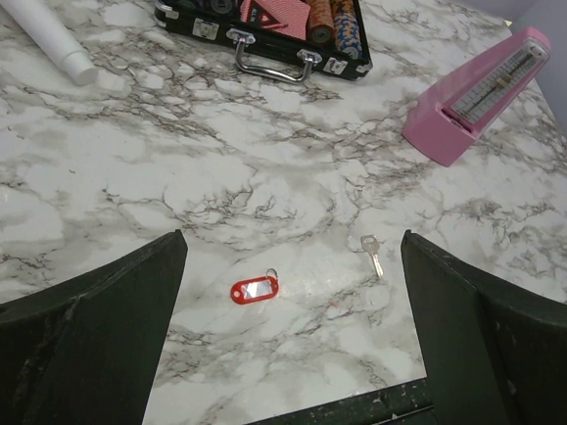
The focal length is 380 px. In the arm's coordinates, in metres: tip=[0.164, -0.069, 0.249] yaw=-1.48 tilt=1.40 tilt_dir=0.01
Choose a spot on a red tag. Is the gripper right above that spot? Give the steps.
Red tag: pixel (246, 292)
Spot straight below the gripper: (191, 335)
Error right in the picture: about 0.046 m
Error up in the picture: about 0.043 m
Picture right, in the arm's axes = (cos(yaw), sin(yaw)) = (cos(-1.48), sin(-1.48)) = (0.091, -0.996)
Picture up, in the arm's axes = (-sin(yaw), cos(yaw)) = (0.996, 0.091)
Move = error right * picture right + error up * picture up = 0.046 * (0.091, -0.996) + 0.043 * (0.996, 0.091) = (0.047, -0.042) m
Target = tip + move = (0.164, -0.069) + (0.047, -0.042) = (0.211, -0.111) m
Length of the move = sqrt(0.047^2 + (-0.042)^2) = 0.063 m
Lined up (within 0.02 m)? 0.063 >= 0.02, so no
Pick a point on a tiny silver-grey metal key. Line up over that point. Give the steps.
Tiny silver-grey metal key: pixel (370, 244)
Spot straight below the gripper: (191, 335)
Error right in the picture: about 0.196 m
Error up in the picture: about 0.117 m
Picture right, in the arm's axes = (cos(yaw), sin(yaw)) = (cos(-1.48), sin(-1.48)) = (0.091, -0.996)
Picture up, in the arm's axes = (-sin(yaw), cos(yaw)) = (0.996, 0.091)
Move = error right * picture right + error up * picture up = 0.196 * (0.091, -0.996) + 0.117 * (0.996, 0.091) = (0.134, -0.185) m
Target = tip + move = (0.164, -0.069) + (0.134, -0.185) = (0.298, -0.254) m
Length of the move = sqrt(0.134^2 + (-0.185)^2) = 0.228 m
Lined up before the move (within 0.02 m)? 0.228 >= 0.02, so no
